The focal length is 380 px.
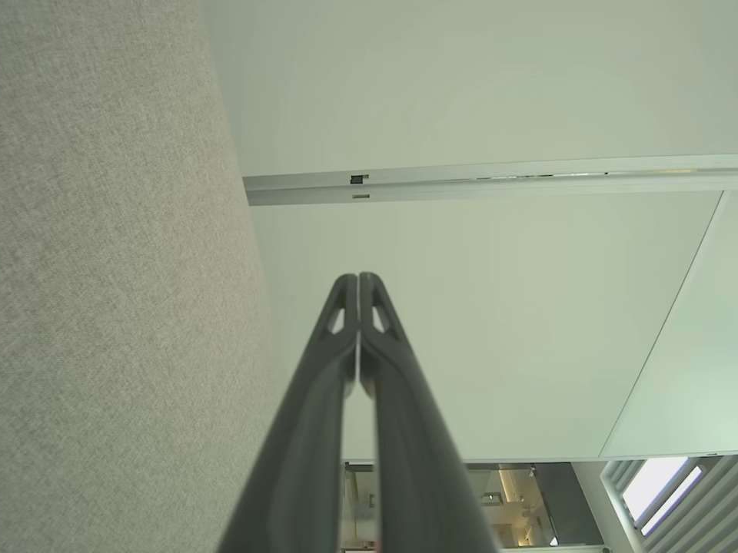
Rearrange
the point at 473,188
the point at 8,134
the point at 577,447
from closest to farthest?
the point at 8,134, the point at 473,188, the point at 577,447

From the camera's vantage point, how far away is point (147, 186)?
22.4 centimetres

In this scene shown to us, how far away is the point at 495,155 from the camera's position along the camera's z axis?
687 millimetres

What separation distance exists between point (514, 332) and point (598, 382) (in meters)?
0.282

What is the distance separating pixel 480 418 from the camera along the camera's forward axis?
1.063 m

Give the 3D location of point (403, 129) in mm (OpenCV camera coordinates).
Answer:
(64, -269, 674)

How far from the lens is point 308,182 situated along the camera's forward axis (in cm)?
73.9

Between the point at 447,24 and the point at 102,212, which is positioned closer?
the point at 102,212

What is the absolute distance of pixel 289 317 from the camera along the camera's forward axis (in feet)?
3.079

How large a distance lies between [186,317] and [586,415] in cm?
111.3

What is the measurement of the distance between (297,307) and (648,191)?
0.759m

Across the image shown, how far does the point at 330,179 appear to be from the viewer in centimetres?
73.2

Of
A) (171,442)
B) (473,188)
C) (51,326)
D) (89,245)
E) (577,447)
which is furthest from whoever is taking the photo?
(577,447)

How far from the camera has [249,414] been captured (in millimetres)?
389

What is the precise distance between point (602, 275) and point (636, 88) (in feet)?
1.183

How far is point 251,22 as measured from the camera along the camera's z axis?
1.914 ft

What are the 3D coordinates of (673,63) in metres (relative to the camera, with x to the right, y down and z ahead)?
(0.481, -0.336, 0.581)

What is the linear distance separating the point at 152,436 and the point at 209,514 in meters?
0.121

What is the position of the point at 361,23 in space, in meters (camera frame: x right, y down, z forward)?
(-0.011, -0.412, 0.585)

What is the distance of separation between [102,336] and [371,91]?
59.5cm

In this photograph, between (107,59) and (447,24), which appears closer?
(107,59)

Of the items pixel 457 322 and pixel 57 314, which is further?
pixel 457 322

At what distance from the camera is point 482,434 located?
3.611 ft
